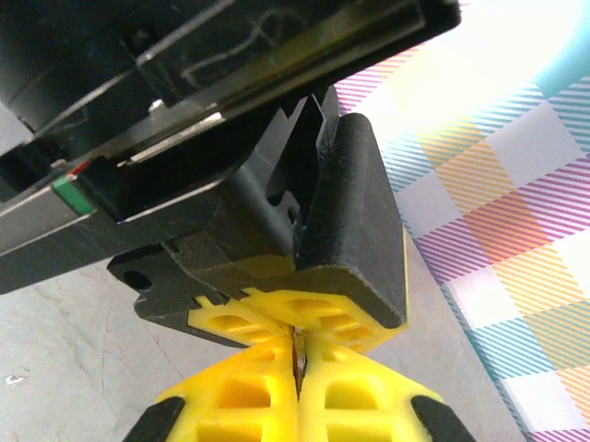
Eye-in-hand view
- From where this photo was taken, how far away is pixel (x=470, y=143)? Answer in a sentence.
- The range from the camera to pixel (x=470, y=143) is 55.0 cm.
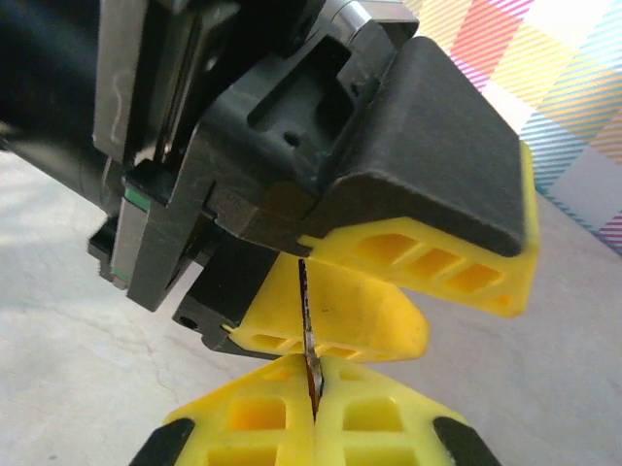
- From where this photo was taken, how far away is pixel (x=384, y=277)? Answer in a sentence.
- The range from the camera to pixel (x=384, y=277) is 7.3 cm.
